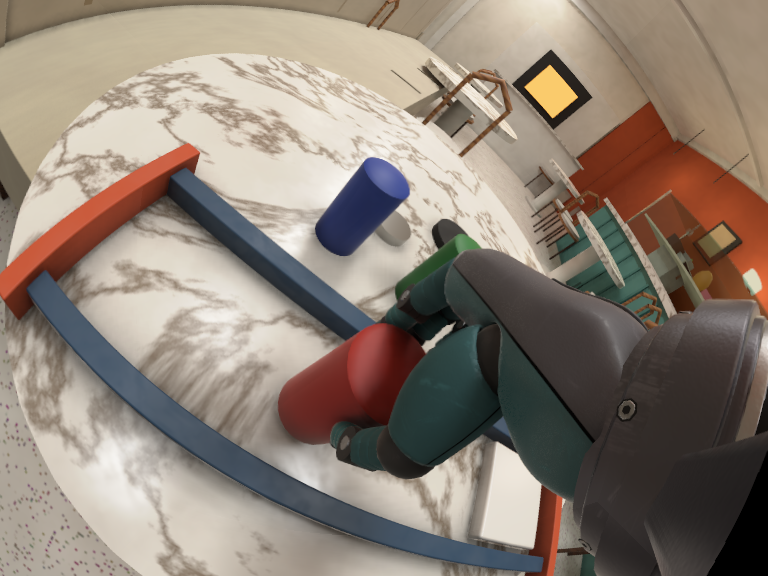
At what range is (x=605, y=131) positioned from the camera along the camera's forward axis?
4613 millimetres

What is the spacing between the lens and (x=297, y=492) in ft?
0.577

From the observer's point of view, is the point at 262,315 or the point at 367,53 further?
the point at 367,53

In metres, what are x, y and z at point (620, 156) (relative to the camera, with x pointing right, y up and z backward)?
(4.896, 2.722, -4.868)

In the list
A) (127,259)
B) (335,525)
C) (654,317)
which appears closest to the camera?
(335,525)

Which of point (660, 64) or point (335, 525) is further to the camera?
point (660, 64)

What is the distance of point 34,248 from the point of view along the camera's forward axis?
0.119 meters

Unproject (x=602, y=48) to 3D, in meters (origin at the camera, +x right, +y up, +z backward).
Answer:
(4.105, 4.499, -3.701)

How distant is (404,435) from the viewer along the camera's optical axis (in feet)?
0.289

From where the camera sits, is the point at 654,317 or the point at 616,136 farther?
the point at 616,136

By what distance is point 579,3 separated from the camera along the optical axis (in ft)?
10.631

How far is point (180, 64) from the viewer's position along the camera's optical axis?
0.334 metres

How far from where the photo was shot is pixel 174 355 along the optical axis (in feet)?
0.633

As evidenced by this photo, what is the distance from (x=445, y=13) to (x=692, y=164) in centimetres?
537.4

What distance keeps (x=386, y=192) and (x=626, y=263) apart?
12.829 ft

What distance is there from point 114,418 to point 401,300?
20.6 cm

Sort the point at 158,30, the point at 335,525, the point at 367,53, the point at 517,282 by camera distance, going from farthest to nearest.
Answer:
1. the point at 367,53
2. the point at 158,30
3. the point at 335,525
4. the point at 517,282

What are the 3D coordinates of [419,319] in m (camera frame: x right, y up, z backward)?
(0.019, -0.017, -0.165)

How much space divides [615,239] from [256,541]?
4506mm

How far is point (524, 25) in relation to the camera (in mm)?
4009

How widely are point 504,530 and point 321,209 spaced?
43.2 cm

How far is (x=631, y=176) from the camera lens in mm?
4931

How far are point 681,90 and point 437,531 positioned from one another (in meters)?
6.382
